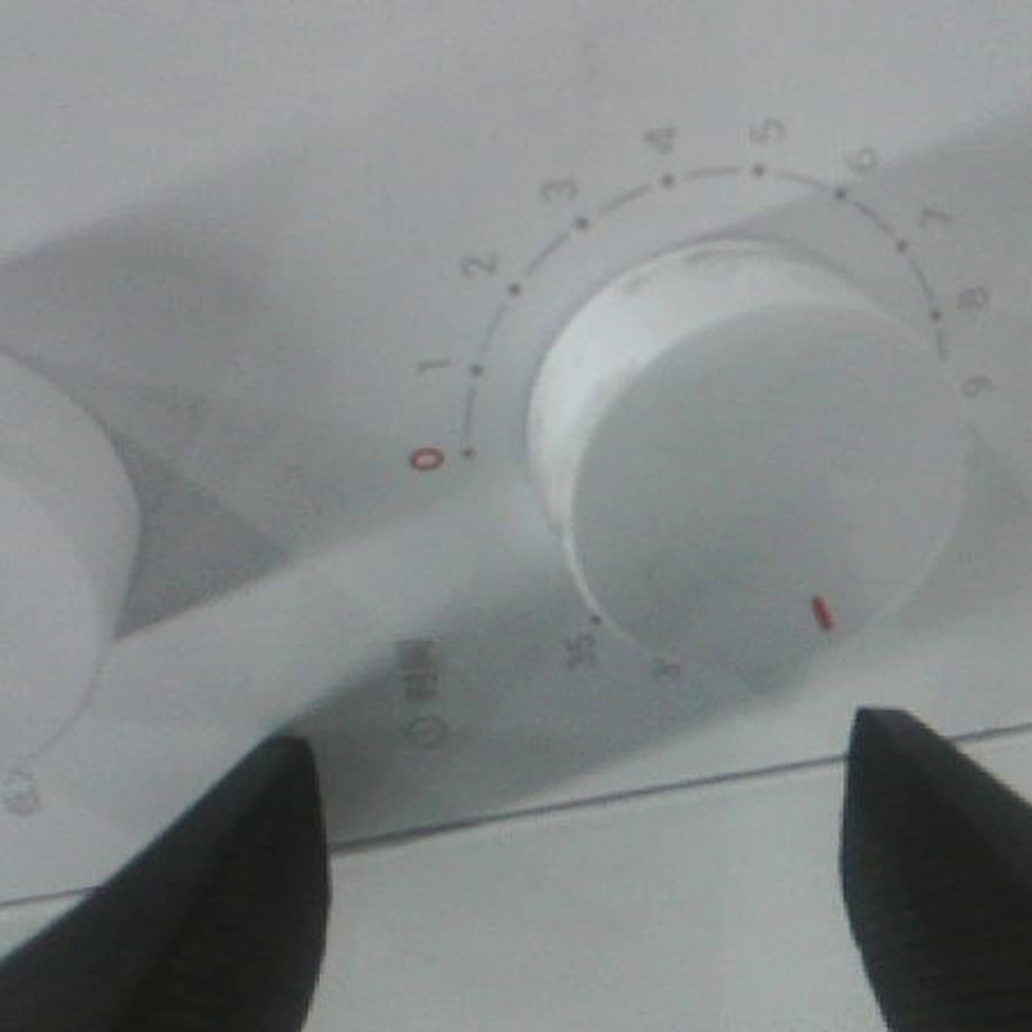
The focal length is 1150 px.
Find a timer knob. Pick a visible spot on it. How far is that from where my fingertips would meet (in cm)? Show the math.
Where the fingertips would meet: pixel (602, 898), depth ≈ 11.6 cm
Timer knob: pixel (748, 472), depth ≈ 9.4 cm
Ahead = object depth - fingertip depth = 9.4 - 11.6 = -2.2 cm
Right of the fingertips ≈ 1.1 cm
Down from the fingertips ≈ -4.2 cm
Distance = √(ahead² + right² + down²) = √((-2.2)² + 1.1² + (-4.2)²) = 4.9 cm
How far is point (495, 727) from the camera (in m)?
0.120
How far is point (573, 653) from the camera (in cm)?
11.7
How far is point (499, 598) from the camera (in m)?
0.113
